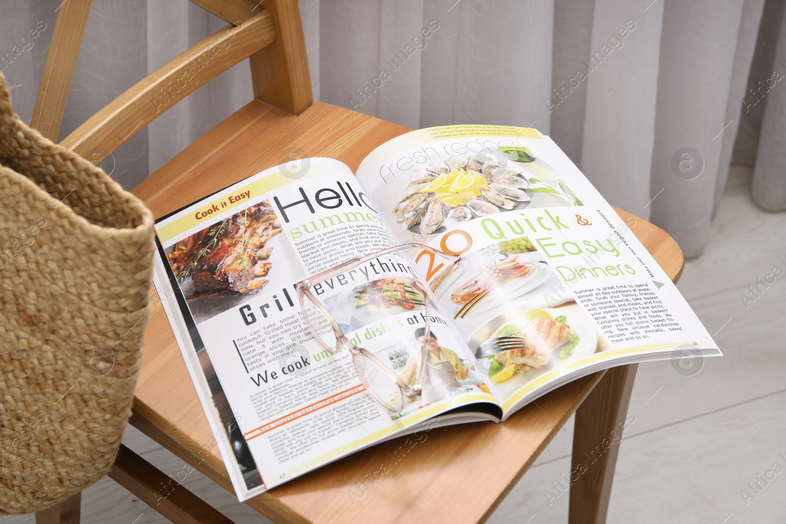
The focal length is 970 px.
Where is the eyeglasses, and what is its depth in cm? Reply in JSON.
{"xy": [361, 356], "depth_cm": 74.1}
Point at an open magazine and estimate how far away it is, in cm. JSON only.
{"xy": [410, 306], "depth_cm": 76.5}
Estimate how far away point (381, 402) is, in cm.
72.1
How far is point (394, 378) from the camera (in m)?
0.721
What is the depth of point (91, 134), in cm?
84.6
